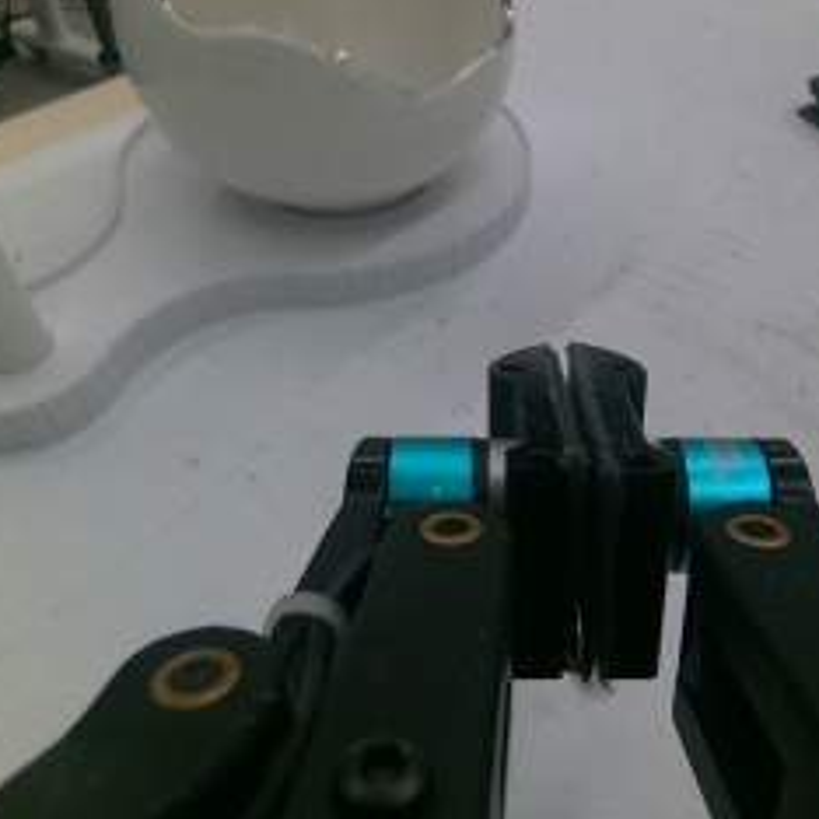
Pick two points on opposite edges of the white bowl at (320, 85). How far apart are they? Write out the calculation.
Physical size ≈ 11.8 cm
Edge pixels: (141, 96), (502, 96)
Size in the image = 502 - 141 = 361 px
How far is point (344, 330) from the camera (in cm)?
26.0
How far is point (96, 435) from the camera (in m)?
0.226
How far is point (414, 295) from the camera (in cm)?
27.5
